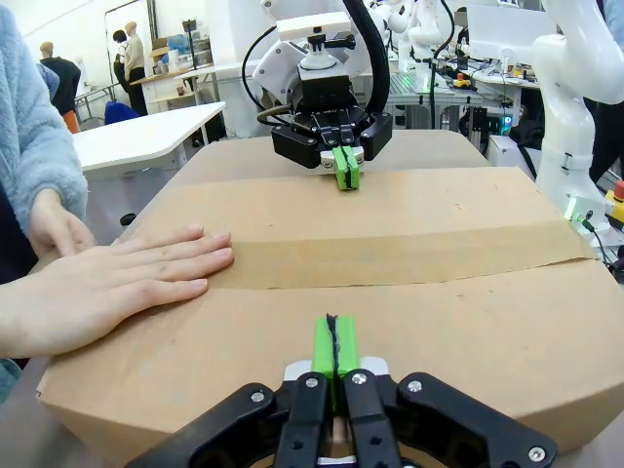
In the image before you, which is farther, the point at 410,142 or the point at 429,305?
the point at 410,142

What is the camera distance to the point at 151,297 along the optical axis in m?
0.191

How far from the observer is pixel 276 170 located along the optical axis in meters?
0.615

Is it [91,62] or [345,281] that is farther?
[91,62]

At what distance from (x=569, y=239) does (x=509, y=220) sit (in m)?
0.051

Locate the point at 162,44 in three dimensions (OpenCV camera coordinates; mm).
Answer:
(-1825, -2406, 3651)

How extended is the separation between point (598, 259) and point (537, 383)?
12.6cm

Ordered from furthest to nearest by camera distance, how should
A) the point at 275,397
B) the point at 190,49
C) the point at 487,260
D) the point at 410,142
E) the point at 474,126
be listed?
the point at 190,49 > the point at 474,126 > the point at 410,142 > the point at 487,260 > the point at 275,397

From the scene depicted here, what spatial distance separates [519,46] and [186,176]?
2103 mm

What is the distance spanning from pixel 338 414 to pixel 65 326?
155mm

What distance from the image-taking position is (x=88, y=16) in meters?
3.382

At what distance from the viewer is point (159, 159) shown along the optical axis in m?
0.930

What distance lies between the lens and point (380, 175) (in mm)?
319

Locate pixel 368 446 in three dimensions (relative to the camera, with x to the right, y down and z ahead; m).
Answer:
(0.014, 0.051, 0.075)

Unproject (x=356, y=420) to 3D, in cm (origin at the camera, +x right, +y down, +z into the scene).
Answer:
(1.2, 4.9, 8.5)

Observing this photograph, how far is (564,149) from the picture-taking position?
20.83 inches

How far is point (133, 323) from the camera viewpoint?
0.188 meters

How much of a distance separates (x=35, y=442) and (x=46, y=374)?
142 mm

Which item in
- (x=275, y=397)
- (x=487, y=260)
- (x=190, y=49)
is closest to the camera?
(x=275, y=397)

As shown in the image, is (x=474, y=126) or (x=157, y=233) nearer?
(x=157, y=233)

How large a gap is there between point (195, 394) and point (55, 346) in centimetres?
9.5

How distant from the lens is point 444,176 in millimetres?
305

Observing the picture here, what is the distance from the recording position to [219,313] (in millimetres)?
191
